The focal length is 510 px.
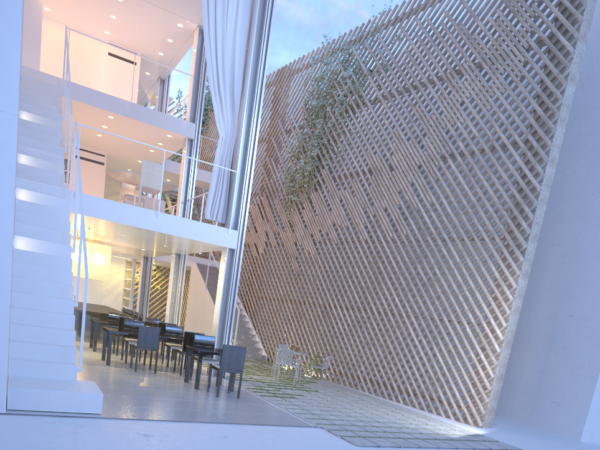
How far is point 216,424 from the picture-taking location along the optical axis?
2.91 m

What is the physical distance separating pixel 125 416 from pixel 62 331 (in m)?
0.79

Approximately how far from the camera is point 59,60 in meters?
7.63

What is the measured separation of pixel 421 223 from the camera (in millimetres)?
5605

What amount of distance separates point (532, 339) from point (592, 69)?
2560mm

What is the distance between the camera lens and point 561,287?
524 centimetres

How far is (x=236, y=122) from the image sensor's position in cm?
534

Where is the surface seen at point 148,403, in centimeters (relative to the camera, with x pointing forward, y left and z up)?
(318, 99, -110)

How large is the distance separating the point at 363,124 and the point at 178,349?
3492 millimetres

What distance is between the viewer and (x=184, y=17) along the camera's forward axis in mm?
7001

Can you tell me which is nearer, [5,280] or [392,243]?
[5,280]

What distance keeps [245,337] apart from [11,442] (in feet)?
18.6

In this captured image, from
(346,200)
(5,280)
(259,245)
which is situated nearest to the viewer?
(5,280)

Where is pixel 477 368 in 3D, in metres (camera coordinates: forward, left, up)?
(4.54, -1.61, -1.22)

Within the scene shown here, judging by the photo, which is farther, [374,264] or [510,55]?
[374,264]

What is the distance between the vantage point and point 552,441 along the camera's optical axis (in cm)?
422

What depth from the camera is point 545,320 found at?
526cm

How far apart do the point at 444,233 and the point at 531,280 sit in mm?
1161

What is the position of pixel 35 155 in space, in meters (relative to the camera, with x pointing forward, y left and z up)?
(5.05, 2.32, 0.56)

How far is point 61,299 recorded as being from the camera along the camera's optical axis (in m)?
3.43

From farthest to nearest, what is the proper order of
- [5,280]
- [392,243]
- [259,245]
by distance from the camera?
[259,245] > [392,243] > [5,280]

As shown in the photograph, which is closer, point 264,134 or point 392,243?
point 392,243

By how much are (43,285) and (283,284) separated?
4.27 metres
